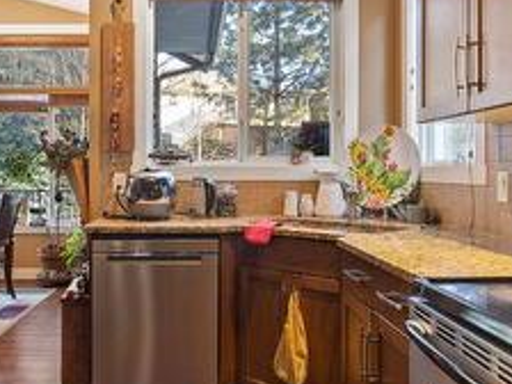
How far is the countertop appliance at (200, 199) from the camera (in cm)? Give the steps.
Edge pixels: (200, 177), (200, 216)
True size ≈ 21.0 cm
Size in pixels = 216 − 177 = 39 px
Focal length ≈ 610 px
Depth = focal length × true size / size in pixels = 610 × 21.0 / 39 = 328.5 cm
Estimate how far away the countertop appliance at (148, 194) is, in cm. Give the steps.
Edge pixels: (113, 194), (175, 194)
True size ≈ 31.1 cm
Size in pixels = 175 − 113 = 62 px
Depth = focal length × true size / size in pixels = 610 × 31.1 / 62 = 306.0 cm
